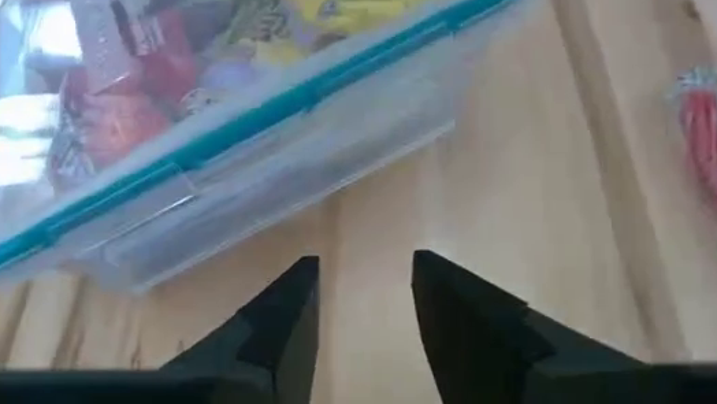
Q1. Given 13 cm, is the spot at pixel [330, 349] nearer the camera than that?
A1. No

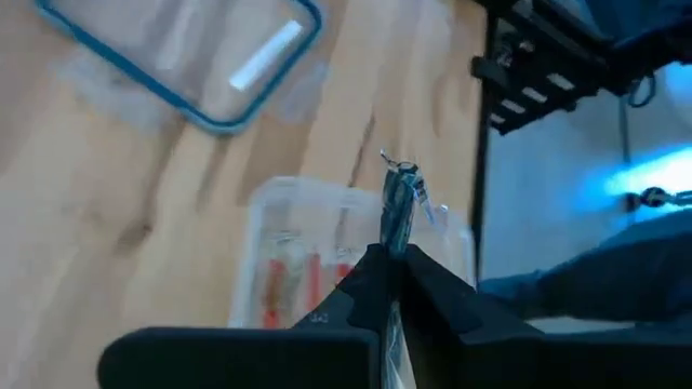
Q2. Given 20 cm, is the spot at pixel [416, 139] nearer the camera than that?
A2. No

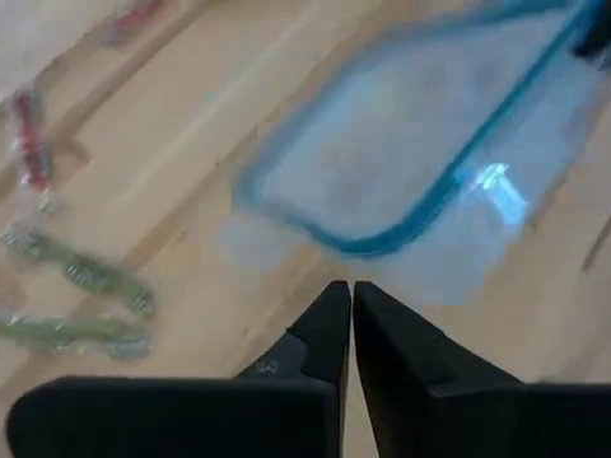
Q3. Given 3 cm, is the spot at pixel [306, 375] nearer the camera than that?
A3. No

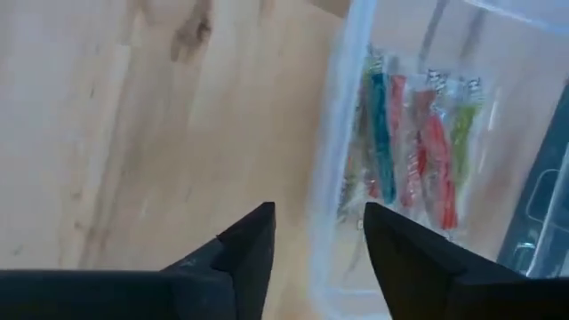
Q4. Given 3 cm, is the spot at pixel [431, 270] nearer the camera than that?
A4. No

